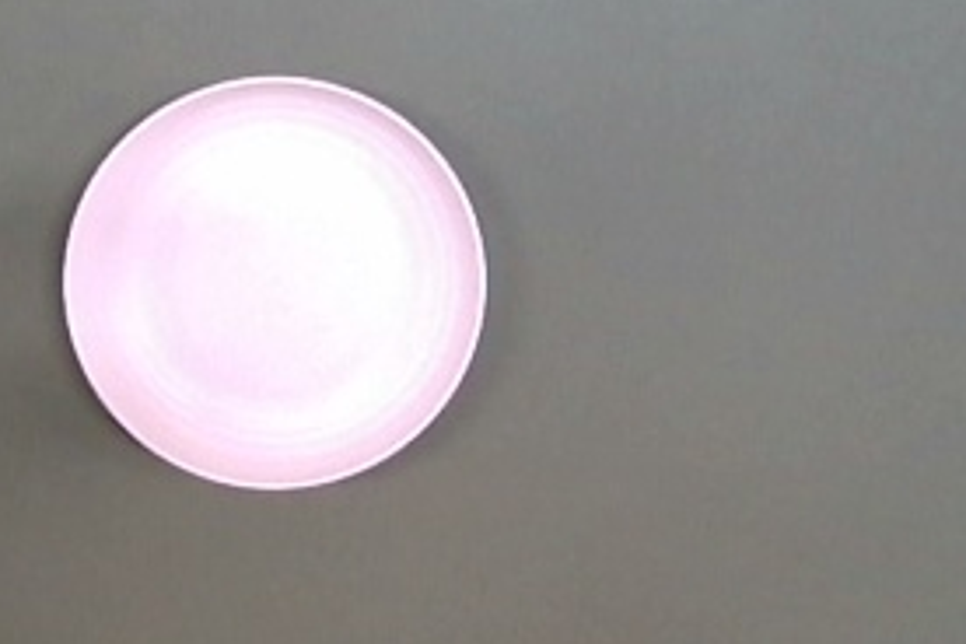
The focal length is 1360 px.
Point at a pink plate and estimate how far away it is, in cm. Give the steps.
Pixel: (274, 246)
Endpoints: (64, 283), (484, 283)
Size in the image = 484 - 64 = 420 px
Physical size ≈ 19.7 cm
Depth = focal length * physical size / size in the image = 1360 * 19.7 / 420 = 63.8 cm
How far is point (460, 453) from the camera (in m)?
0.674
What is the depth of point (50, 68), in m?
0.640
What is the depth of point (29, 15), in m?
0.637
